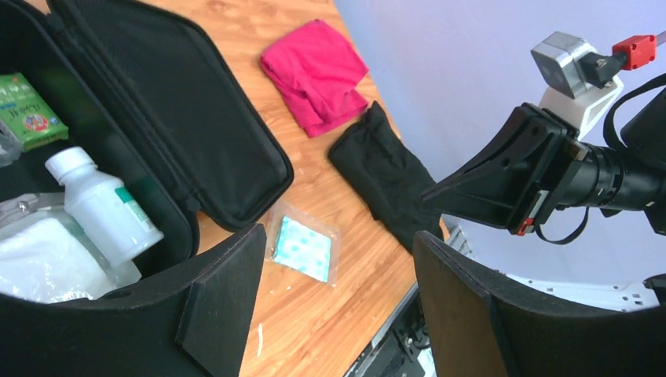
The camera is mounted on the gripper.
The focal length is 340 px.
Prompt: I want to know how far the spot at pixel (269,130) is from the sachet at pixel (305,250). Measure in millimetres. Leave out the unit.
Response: 176

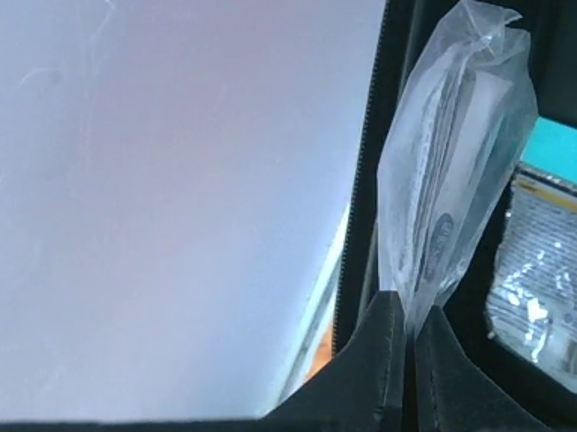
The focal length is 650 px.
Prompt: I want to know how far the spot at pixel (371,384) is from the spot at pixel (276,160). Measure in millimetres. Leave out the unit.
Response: 262

